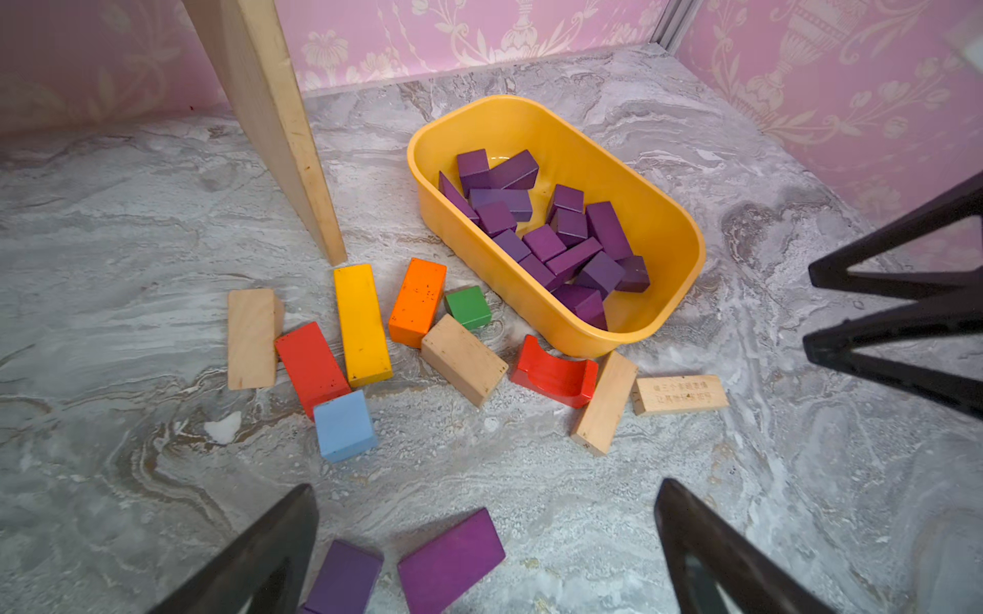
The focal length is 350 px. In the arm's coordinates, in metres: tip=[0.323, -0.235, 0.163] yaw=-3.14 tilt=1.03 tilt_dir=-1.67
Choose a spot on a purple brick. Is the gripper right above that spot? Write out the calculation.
Purple brick: pixel (445, 568)
Going straight down, the gripper lands at: (446, 515)
Error right in the picture ≈ -0.001 m
Error up in the picture ≈ -0.025 m
Picture right, in the arm's axes = (cos(yaw), sin(yaw)) = (cos(-3.14), sin(-3.14)) = (-1.000, -0.002)
Picture up, in the arm's axes = (-sin(yaw), cos(yaw)) = (0.002, -1.000)
Move = error right * picture right + error up * picture up = -0.001 * (-1.000, -0.002) + (-0.025) * (0.002, -1.000) = (0.001, 0.025) m
Goal = tip + move = (0.323, -0.235) + (0.001, 0.025) = (0.324, -0.210) m
Distance to move = sqrt(0.001^2 + 0.025^2) = 0.025 m
Lined up (within 0.02 m)? 0.025 >= 0.02, so no
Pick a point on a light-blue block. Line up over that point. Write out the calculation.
Light-blue block: pixel (343, 423)
Going straight down, the gripper lands at: (446, 515)
Error right in the picture ≈ -0.069 m
Error up in the picture ≈ 0.045 m
Picture right, in the arm's axes = (cos(yaw), sin(yaw)) = (cos(-3.14), sin(-3.14)) = (-1.000, -0.002)
Picture up, in the arm's axes = (-sin(yaw), cos(yaw)) = (0.002, -1.000)
Move = error right * picture right + error up * picture up = -0.069 * (-1.000, -0.002) + 0.045 * (0.002, -1.000) = (0.069, -0.045) m
Goal = tip + move = (0.323, -0.235) + (0.069, -0.045) = (0.392, -0.280) m
Distance to move = sqrt(0.069^2 + (-0.045)^2) = 0.082 m
Lined up to begin with (within 0.02 m)? 0.082 >= 0.02, so no
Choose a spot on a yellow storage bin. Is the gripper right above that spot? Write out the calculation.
Yellow storage bin: pixel (503, 124)
Going straight down, the gripper lands at: (446, 515)
Error right in the picture ≈ 0.034 m
Error up in the picture ≈ 0.325 m
Picture right, in the arm's axes = (cos(yaw), sin(yaw)) = (cos(-3.14), sin(-3.14)) = (-1.000, -0.002)
Picture up, in the arm's axes = (-sin(yaw), cos(yaw)) = (0.002, -1.000)
Move = error right * picture right + error up * picture up = 0.034 * (-1.000, -0.002) + 0.325 * (0.002, -1.000) = (-0.033, -0.325) m
Goal = tip + move = (0.323, -0.235) + (-0.033, -0.325) = (0.290, -0.560) m
Distance to move = sqrt((-0.033)^2 + (-0.325)^2) = 0.327 m
Lined up (within 0.02 m)? 0.327 >= 0.02, so no
